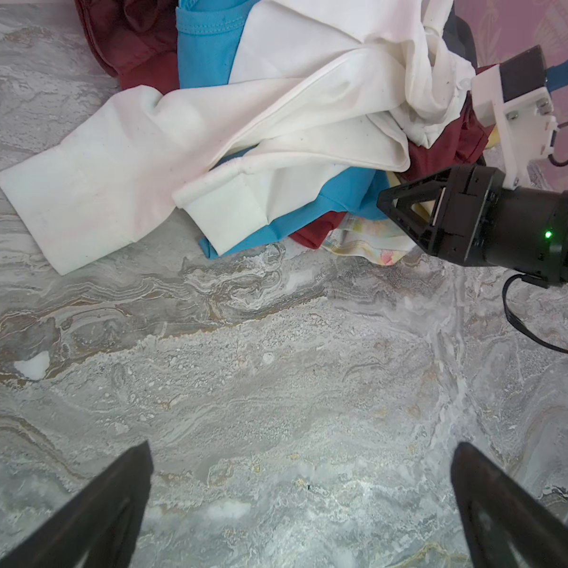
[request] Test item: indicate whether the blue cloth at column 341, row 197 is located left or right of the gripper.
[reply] right
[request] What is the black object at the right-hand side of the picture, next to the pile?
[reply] A robotic gripper
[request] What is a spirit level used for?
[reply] It is used to check whether a surface is perfectly horizontal or vertical.
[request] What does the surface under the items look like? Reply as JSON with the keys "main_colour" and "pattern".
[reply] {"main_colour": "grey", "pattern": "marbled"}
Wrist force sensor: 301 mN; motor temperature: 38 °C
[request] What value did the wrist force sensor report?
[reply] 301 mN
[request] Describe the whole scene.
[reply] A heap of clothes or fabric in white, blue and dark red lies on a grey marbled surface. A black robotic gripper with a small green light reaches in from the right, close to the heap. Two dark, blurry finger shapes show at the bottom of the view.
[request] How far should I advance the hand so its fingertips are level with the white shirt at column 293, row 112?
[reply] around 22.9 centimeters
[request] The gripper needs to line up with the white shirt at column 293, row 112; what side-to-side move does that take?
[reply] 0.3 centimeters left
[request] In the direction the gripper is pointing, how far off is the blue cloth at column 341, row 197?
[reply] around 23.6 centimeters
